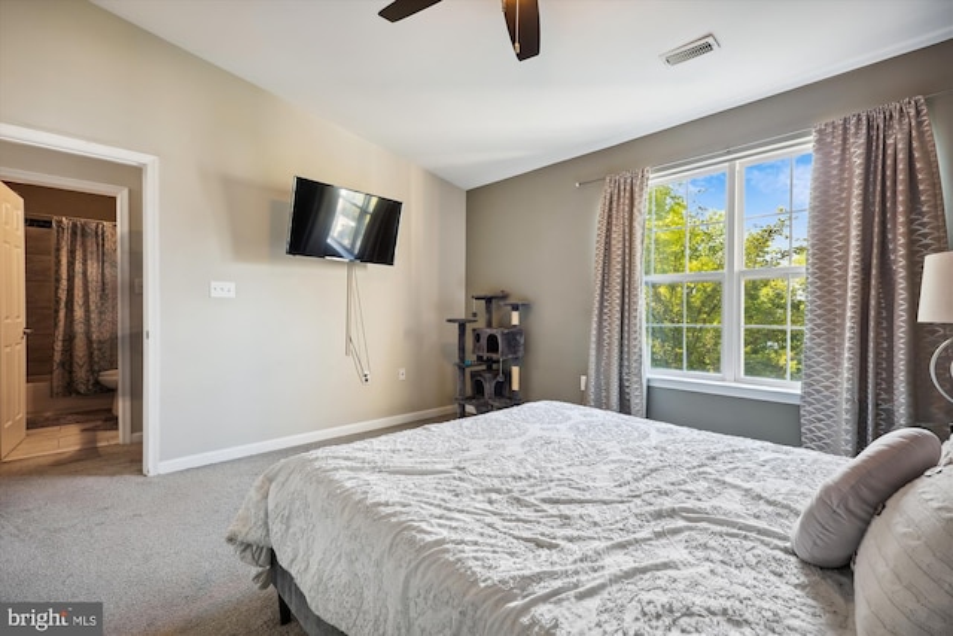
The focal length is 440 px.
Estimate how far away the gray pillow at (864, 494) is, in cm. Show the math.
Opposite edges: (921, 428), (802, 561)
True size ≈ 37.1 cm
Size in pixels = sqrt((921 - 802)^2 + (561 - 428)^2) = 178 px
Depth = focal length * true size / size in pixels = 440 * 37.1 / 178 = 91.7 cm
